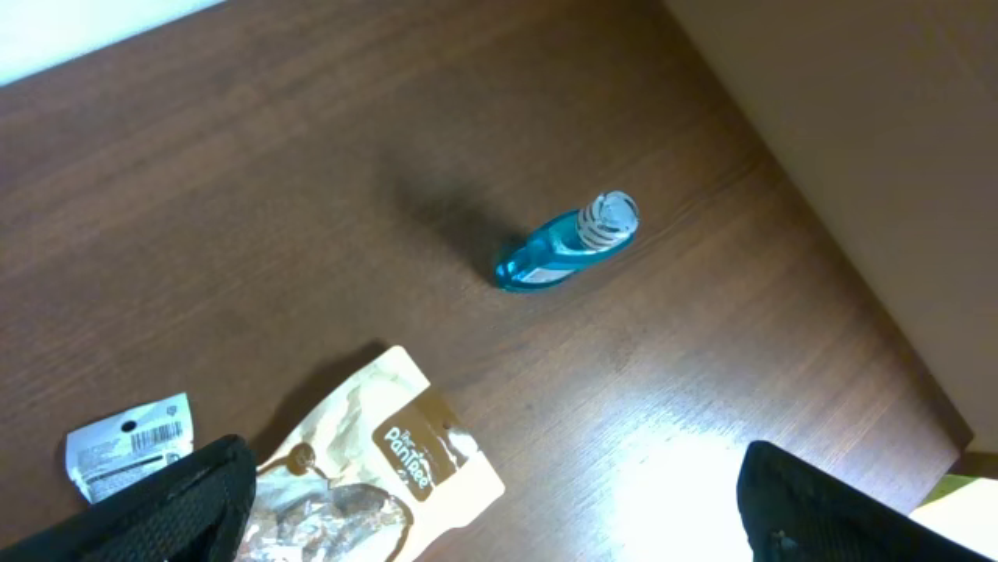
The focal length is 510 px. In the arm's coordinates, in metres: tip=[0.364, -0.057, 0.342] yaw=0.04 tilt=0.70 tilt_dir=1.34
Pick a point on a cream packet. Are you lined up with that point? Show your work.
Cream packet: at (376, 478)
Where the gripper would land, going straight down: (406, 416)
Offset right in the image ≈ -0.021 m
Offset up in the image ≈ -0.046 m
Image right, in the arm's axes = (cos(yaw), sin(yaw)) = (cos(0.04), sin(0.04)) = (0.999, 0.040)
Image up, in the arm's axes = (-sin(yaw), cos(yaw)) = (-0.040, 0.999)
Move = offset right · image right + offset up · image up = -0.021 · (0.999, 0.040) + (-0.046) · (-0.040, 0.999) = (-0.019, -0.047) m
Goal = tip + move = (0.364, -0.057) + (-0.019, -0.047) = (0.345, -0.104) m
Distance to move = √((-0.019)² + (-0.047)²) = 0.051 m
Lined up (within 0.02 m)? 0.051 ≥ 0.02, so no
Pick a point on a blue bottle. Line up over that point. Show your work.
Blue bottle: at (590, 233)
Where the gripper would land, going straight down: (406, 416)
Offset right in the image ≈ 0.106 m
Offset up in the image ≈ 0.118 m
Image right, in the arm's axes = (cos(yaw), sin(yaw)) = (cos(0.04), sin(0.04)) = (0.999, 0.040)
Image up, in the arm's axes = (-sin(yaw), cos(yaw)) = (-0.040, 0.999)
Move = offset right · image right + offset up · image up = 0.106 · (0.999, 0.040) + 0.118 · (-0.040, 0.999) = (0.101, 0.122) m
Goal = tip + move = (0.364, -0.057) + (0.101, 0.122) = (0.465, 0.065) m
Distance to move = √(0.101² + 0.122²) = 0.158 m
Lined up before moving (within 0.02 m)? 0.158 ≥ 0.02, so no
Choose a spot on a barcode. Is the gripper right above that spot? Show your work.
Barcode: at (161, 434)
Where the gripper would land, going straight down: (406, 416)
Offset right in the image ≈ -0.180 m
Offset up in the image ≈ -0.015 m
Image right, in the arm's axes = (cos(yaw), sin(yaw)) = (cos(0.04), sin(0.04)) = (0.999, 0.040)
Image up, in the arm's axes = (-sin(yaw), cos(yaw)) = (-0.040, 0.999)
Move = offset right · image right + offset up · image up = -0.180 · (0.999, 0.040) + (-0.015) · (-0.040, 0.999) = (-0.179, -0.022) m
Goal = tip + move = (0.364, -0.057) + (-0.179, -0.022) = (0.185, -0.079) m
Distance to move = √((-0.179)² + (-0.022)²) = 0.180 m
Lined up (within 0.02 m)? 0.180 ≥ 0.02, so no
